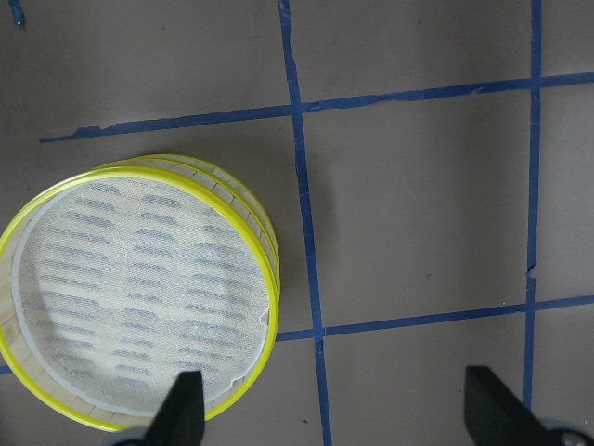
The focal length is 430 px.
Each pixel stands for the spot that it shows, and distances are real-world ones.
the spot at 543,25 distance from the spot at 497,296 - 10.9in.
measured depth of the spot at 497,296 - 18.7in.
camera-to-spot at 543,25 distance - 16.1in.
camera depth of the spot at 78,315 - 14.3in.
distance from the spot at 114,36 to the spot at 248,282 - 10.1in.
